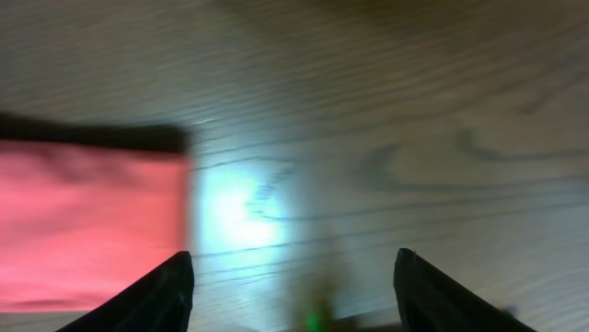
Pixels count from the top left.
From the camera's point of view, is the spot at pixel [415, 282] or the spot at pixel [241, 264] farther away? The spot at pixel [241, 264]
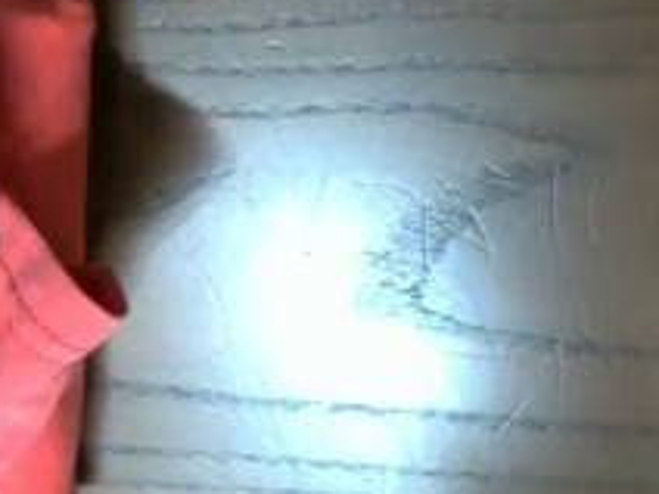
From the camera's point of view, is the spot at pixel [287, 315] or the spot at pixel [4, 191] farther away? The spot at pixel [287, 315]
